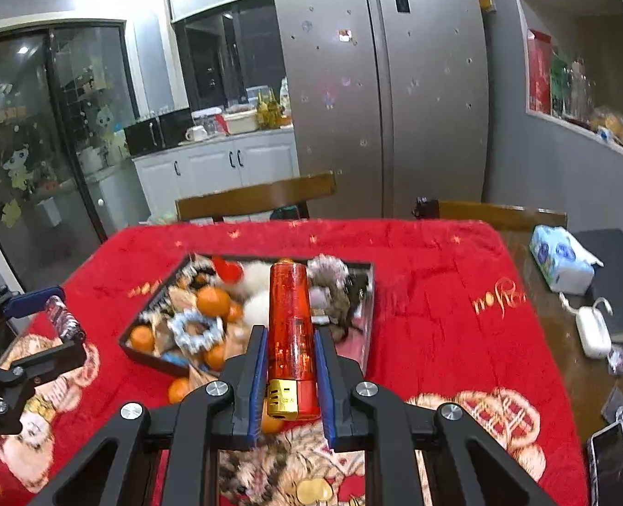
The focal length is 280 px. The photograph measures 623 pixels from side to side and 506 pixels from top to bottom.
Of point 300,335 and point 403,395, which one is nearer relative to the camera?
point 300,335

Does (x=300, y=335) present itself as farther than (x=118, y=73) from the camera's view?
No

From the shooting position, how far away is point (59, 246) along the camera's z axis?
1.281 meters

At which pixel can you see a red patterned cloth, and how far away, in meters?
[430, 318], 0.346 meters

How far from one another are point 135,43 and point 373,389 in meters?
2.747

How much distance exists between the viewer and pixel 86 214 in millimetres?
1513

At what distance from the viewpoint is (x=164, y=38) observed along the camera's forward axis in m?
1.538

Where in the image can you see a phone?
[609,479]

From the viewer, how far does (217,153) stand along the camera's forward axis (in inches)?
67.24

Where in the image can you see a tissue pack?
(561,263)

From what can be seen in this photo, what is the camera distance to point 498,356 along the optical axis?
273 millimetres

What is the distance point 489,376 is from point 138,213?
2.537 metres

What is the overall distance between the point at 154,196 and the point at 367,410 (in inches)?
90.06

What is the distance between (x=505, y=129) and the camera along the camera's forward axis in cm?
92.4

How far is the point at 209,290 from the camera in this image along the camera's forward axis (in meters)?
0.313

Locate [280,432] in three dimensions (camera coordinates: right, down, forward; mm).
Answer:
(-28, 179, 240)

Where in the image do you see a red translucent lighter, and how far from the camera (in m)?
(289,314), 0.125 m

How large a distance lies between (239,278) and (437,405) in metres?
0.274

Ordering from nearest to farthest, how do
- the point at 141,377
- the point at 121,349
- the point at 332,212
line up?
the point at 141,377, the point at 121,349, the point at 332,212

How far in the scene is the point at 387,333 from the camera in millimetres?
334

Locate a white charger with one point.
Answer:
(593,332)

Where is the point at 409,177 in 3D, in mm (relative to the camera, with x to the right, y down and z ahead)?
(452, -347, 1210)
